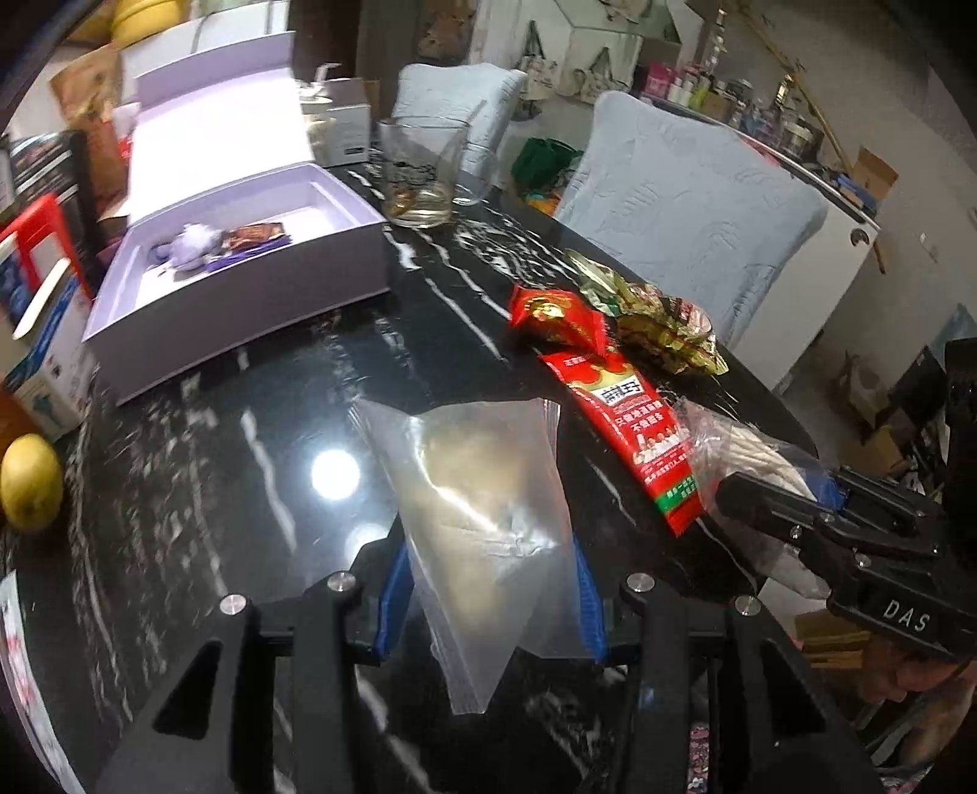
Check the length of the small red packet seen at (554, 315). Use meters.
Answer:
0.068 m
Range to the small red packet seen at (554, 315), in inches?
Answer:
8.9 in
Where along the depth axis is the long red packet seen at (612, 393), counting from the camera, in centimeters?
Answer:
21.6 cm
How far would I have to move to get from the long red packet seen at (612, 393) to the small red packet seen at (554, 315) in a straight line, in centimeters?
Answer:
6.0 cm
